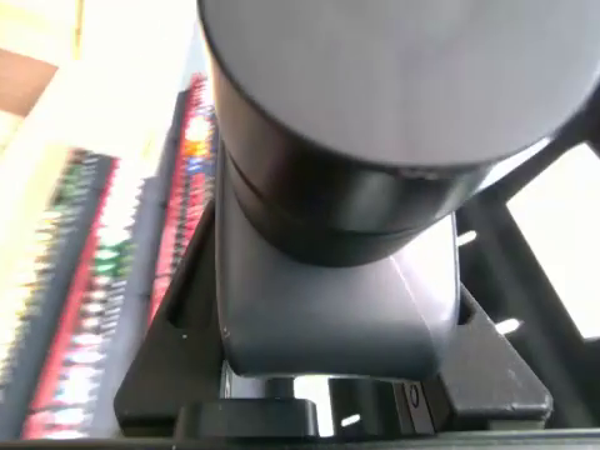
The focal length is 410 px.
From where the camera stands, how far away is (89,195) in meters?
0.778

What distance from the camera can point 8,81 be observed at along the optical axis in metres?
0.727

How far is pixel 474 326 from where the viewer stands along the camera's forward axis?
82 mm

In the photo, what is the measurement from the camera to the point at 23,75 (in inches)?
28.47

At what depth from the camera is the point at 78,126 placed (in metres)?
0.798

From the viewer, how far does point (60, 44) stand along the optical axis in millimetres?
703

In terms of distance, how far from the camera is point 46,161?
1.974 ft

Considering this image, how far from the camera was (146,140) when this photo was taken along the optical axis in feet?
2.860

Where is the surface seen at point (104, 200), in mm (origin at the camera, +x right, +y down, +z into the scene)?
(-393, -49, 785)

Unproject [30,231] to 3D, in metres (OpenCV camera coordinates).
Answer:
(-0.421, 0.011, 0.598)

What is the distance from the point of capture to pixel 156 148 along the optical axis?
0.872 m

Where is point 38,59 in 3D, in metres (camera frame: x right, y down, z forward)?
(-0.485, -0.308, 0.706)
